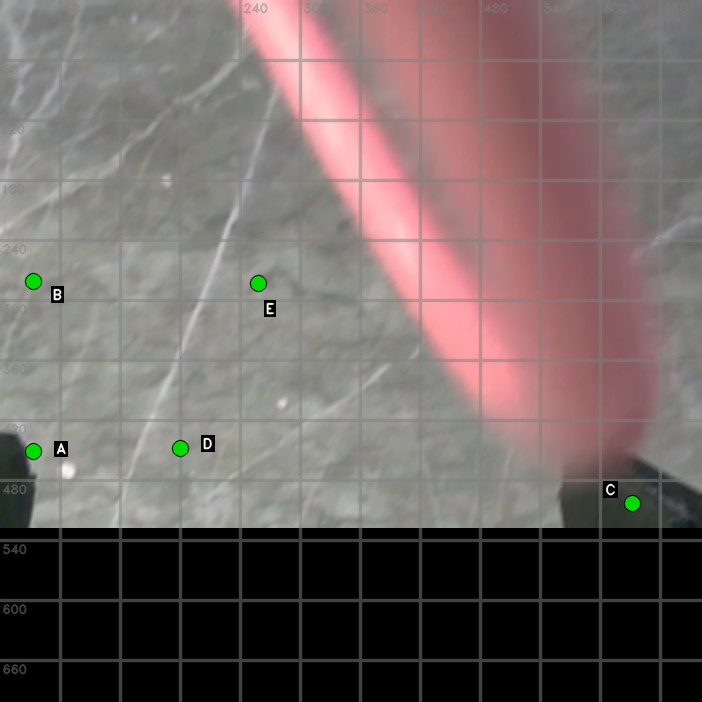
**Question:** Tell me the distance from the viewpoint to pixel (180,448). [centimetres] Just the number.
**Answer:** 37.1

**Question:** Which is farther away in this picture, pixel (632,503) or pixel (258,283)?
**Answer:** pixel (258,283)

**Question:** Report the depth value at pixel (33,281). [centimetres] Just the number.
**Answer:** 39.2

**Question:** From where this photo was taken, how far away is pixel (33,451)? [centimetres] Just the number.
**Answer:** 37.9

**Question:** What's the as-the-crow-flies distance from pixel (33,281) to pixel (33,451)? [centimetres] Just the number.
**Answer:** 7.4

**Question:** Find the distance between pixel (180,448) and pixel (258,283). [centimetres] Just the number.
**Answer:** 7.6

